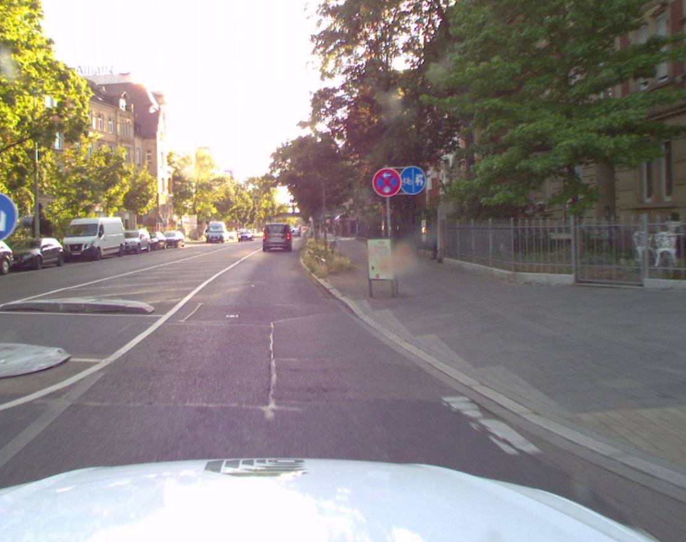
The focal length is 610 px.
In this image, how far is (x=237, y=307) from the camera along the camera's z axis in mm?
12743

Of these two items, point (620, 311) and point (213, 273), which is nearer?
point (620, 311)

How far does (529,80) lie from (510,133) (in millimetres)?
2657

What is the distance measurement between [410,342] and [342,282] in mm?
8793

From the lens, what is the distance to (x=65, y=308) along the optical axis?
11.0 meters

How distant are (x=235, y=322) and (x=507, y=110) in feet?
32.3

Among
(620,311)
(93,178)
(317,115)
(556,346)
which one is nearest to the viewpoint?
(556,346)

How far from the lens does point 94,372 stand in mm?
6685

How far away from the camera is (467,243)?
18.6m

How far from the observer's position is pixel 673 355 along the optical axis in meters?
7.35

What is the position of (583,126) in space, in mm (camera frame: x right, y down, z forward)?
(5644, -3524, 15746)

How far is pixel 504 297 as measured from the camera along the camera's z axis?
12.7 meters

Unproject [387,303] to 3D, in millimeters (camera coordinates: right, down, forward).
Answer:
(790, 622, 12877)

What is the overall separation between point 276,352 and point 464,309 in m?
4.37

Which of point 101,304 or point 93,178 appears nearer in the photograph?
point 101,304

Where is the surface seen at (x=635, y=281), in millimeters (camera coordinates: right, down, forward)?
(5884, 153, 13889)

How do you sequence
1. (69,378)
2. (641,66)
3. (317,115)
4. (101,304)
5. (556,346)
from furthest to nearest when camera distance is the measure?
(317,115)
(641,66)
(101,304)
(556,346)
(69,378)

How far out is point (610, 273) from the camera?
14531 millimetres

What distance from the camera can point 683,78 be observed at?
18.0m

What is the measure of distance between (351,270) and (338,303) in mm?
6773

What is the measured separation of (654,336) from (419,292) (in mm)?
6241

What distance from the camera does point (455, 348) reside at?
27.8ft

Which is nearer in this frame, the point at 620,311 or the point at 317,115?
the point at 620,311
